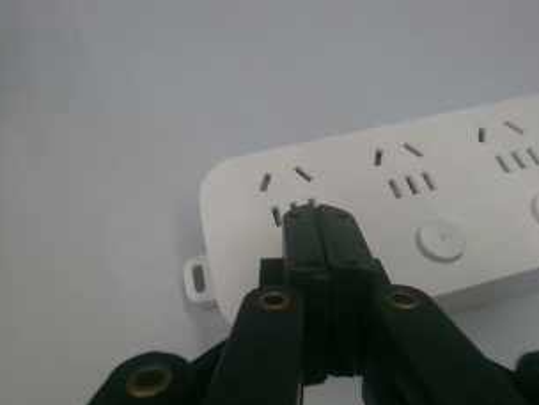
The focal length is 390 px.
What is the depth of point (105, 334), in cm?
14.1
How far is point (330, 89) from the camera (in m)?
0.203
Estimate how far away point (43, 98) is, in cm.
20.2
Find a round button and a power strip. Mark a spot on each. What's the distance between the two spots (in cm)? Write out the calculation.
Round button: at (440, 240), depth ≈ 12.2 cm
Power strip: at (495, 192), depth ≈ 13.2 cm
Gap in the image plane ≈ 2.8 cm
Depth gap = 13.2 - 12.2 = 1.0 cm
Total distance = sqrt(gap in the image plane^2 + depth gap^2) = sqrt(2.8^2 + 1.0^2) = 3.0 cm
